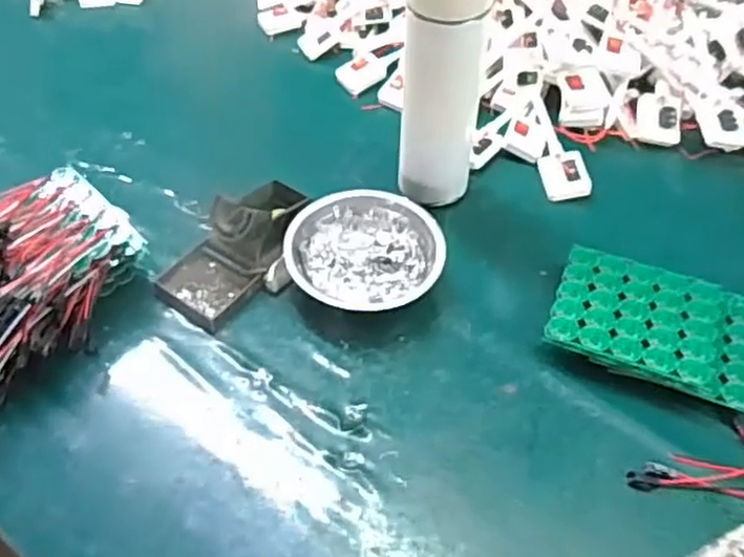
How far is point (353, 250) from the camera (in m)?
0.577
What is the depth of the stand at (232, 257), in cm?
59.1
